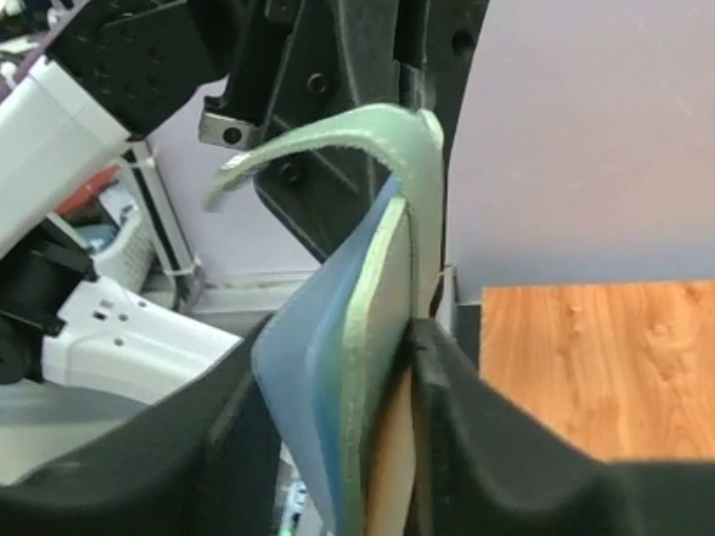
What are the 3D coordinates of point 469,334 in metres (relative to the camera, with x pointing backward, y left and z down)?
(-0.744, -0.111, 0.065)

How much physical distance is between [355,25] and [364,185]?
0.043 m

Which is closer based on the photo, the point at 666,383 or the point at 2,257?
the point at 2,257

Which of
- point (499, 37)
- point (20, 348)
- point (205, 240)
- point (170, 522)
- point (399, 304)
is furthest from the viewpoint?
point (205, 240)

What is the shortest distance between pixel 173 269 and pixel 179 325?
13.72 inches

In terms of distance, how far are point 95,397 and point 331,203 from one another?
60.5 cm

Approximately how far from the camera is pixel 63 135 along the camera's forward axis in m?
0.356

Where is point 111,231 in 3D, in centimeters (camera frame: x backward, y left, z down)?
(-82.0, 26.6, -4.1)

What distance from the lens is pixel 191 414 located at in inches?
3.72

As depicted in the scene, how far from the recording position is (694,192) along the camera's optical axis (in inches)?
27.82

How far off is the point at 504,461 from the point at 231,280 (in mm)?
784

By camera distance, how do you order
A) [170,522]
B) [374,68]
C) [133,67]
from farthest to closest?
[133,67] → [374,68] → [170,522]

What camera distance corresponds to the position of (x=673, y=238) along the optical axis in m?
0.742

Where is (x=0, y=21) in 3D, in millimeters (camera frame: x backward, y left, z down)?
(-524, 249, -173)

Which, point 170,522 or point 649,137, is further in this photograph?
point 649,137

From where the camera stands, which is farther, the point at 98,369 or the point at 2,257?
the point at 98,369

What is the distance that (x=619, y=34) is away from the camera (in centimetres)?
62.2

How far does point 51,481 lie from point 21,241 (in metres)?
0.435

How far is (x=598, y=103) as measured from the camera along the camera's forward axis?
66.5 centimetres

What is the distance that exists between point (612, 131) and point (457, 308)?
235 millimetres

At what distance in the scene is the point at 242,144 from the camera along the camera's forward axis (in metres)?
0.240

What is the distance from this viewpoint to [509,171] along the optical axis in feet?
2.376

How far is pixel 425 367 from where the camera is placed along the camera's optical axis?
113 millimetres
